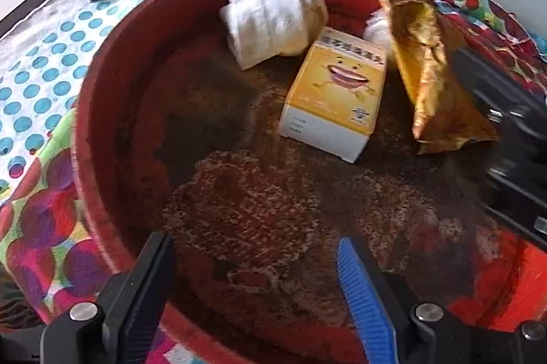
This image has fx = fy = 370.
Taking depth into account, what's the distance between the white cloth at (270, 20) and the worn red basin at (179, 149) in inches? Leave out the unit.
4.0
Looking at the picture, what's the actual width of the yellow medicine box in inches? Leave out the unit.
2.1
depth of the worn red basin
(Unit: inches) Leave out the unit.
8.3
